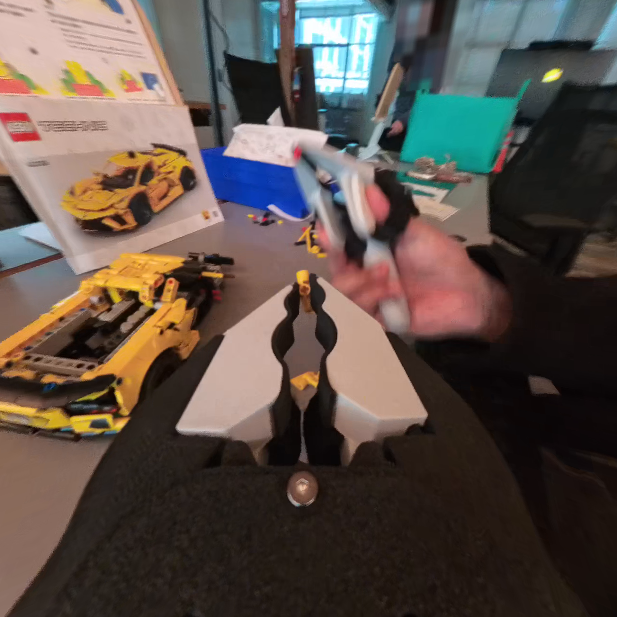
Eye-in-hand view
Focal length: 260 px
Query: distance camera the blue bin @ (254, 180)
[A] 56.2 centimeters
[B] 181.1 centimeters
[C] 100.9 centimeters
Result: [A]
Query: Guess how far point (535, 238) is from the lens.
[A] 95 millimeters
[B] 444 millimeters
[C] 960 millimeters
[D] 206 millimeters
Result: [C]
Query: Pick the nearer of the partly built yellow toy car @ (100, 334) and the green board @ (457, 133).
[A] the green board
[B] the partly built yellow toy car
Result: [B]
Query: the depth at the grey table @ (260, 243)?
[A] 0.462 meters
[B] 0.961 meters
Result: [A]
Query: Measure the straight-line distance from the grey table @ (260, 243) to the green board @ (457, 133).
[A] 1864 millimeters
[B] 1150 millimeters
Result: [B]
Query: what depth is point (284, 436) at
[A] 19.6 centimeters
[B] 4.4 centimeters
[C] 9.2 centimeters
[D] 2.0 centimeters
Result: [A]
